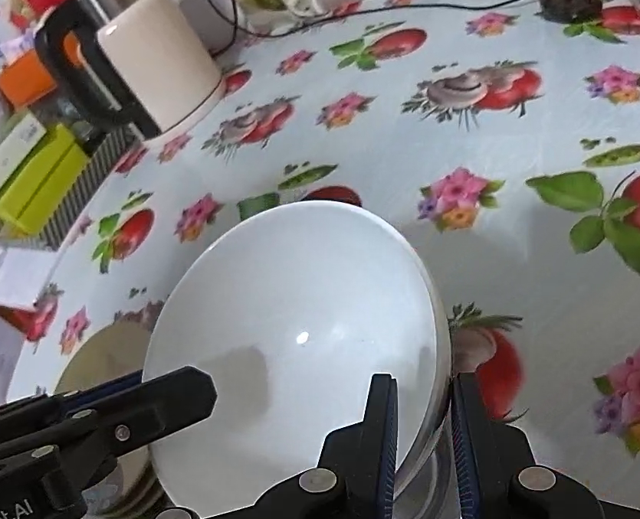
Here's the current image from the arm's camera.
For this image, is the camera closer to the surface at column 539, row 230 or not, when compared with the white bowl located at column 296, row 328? no
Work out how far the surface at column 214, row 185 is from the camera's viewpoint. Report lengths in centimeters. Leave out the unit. 45.3
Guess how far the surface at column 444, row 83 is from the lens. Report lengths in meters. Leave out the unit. 0.387
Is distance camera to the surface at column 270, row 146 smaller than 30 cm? no
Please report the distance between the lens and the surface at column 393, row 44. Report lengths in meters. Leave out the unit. 0.476
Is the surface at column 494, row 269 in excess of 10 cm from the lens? yes
